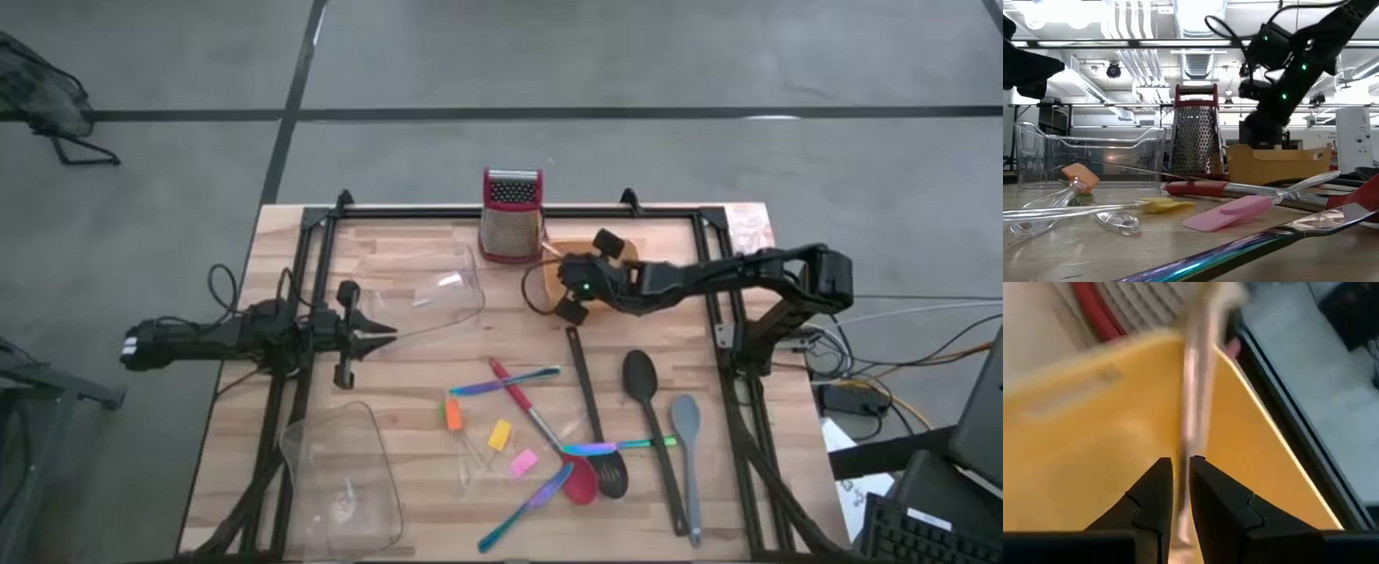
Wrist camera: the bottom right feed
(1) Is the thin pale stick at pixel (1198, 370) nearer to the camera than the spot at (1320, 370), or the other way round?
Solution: The thin pale stick at pixel (1198, 370)
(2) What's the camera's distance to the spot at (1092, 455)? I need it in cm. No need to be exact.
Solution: 17 centimeters
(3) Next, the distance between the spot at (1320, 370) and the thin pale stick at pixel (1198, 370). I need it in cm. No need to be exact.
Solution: 207 centimeters
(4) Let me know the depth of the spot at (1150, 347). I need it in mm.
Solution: 128 millimeters
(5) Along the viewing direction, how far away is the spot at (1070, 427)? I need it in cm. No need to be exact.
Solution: 16 centimeters
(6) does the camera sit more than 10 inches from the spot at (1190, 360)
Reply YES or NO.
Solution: NO
